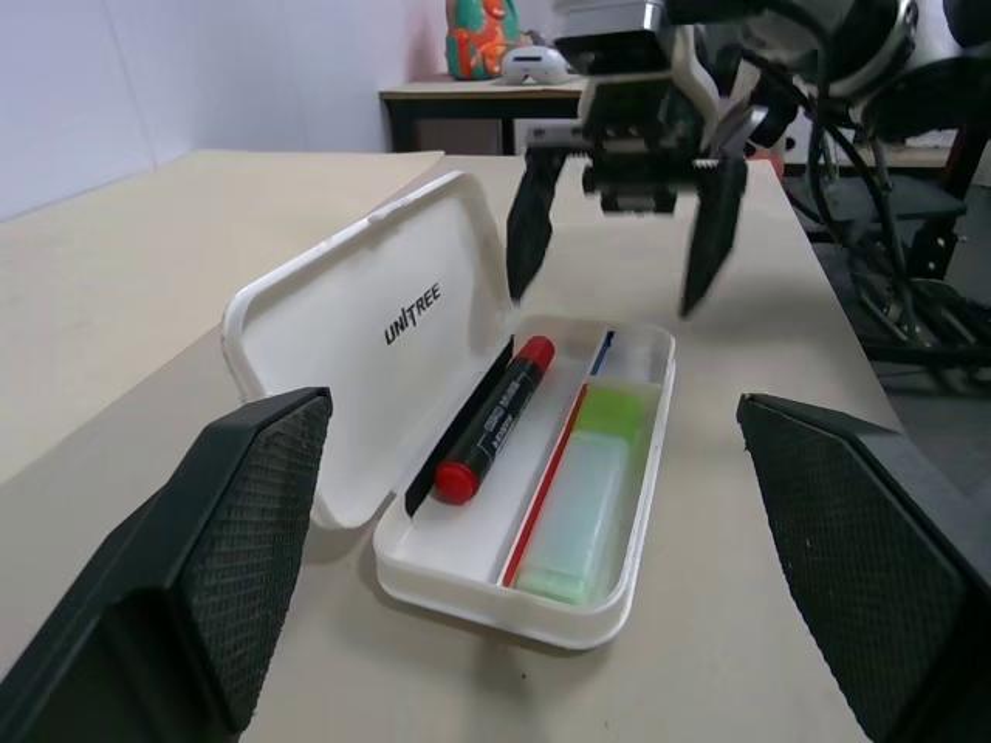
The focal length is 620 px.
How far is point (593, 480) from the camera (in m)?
0.234
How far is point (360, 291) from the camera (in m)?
0.211
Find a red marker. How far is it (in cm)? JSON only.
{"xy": [462, 471], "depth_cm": 21.5}
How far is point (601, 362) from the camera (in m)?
0.306
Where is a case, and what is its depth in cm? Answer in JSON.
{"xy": [394, 316], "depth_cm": 22.8}
